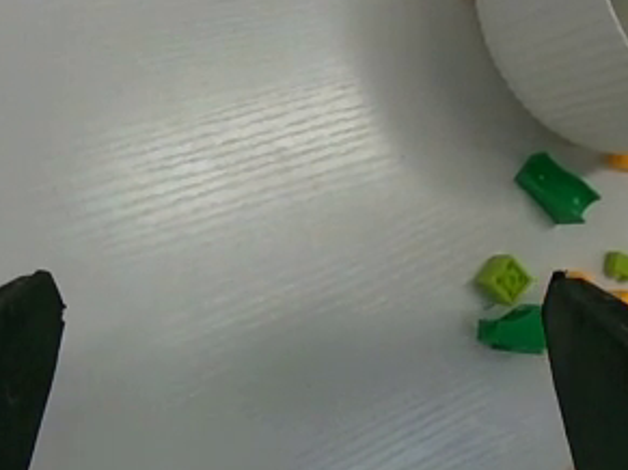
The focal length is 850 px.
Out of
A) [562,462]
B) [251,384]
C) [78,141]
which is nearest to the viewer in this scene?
[78,141]

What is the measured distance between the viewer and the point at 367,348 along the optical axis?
347 millimetres

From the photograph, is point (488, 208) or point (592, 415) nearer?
point (592, 415)

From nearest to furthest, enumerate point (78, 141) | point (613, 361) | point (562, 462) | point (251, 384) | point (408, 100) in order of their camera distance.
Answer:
point (613, 361), point (78, 141), point (251, 384), point (408, 100), point (562, 462)

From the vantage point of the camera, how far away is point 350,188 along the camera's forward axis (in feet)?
1.14

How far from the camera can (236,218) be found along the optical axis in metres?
0.33

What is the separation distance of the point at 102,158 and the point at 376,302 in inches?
4.87

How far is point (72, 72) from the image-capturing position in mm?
305

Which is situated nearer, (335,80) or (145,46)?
(145,46)

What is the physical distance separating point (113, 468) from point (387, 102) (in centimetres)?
17.9

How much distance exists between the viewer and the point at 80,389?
0.30 metres

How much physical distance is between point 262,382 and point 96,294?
7.2 cm

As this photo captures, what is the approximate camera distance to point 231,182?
32.7 centimetres

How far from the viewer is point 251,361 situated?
1.075 ft

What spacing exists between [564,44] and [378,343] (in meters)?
0.14

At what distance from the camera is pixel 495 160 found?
1.227 feet

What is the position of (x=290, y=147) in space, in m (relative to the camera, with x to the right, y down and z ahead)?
(-0.009, -0.035, 0.336)

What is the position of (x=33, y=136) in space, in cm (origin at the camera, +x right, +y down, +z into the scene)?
(-9.9, -3.5, 29.9)

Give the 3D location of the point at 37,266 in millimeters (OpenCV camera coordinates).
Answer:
(-96, 11, 299)

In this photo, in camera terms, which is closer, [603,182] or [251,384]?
[251,384]

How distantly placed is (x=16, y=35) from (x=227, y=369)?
5.66 inches

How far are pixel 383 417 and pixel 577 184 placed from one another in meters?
0.13

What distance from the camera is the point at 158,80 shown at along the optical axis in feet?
1.04
